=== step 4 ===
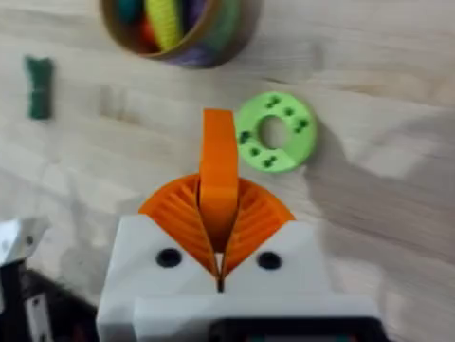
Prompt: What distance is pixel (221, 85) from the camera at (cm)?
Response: roughly 41.7 cm

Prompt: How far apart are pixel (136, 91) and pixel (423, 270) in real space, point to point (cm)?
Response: roughly 39.3 cm

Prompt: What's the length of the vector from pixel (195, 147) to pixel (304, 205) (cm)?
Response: roughly 15.0 cm

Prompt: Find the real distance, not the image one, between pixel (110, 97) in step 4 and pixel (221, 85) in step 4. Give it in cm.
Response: roughly 17.5 cm

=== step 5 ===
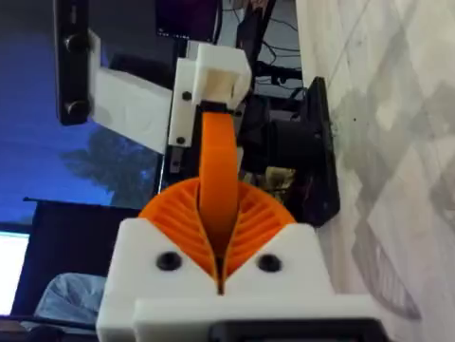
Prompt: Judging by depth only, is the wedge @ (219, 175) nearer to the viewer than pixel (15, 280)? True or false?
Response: true

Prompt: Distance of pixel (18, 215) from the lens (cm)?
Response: roughly 202.7 cm

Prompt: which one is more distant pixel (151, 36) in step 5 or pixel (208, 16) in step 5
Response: pixel (151, 36) in step 5

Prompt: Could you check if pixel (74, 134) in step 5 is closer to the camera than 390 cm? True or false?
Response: true

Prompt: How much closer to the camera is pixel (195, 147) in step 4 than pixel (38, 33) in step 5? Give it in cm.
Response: 194.8 cm

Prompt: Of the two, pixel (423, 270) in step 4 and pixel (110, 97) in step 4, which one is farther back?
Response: pixel (110, 97) in step 4

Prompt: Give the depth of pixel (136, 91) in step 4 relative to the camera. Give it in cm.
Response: roughly 46.8 cm

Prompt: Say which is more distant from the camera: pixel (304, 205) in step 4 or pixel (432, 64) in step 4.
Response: pixel (304, 205) in step 4

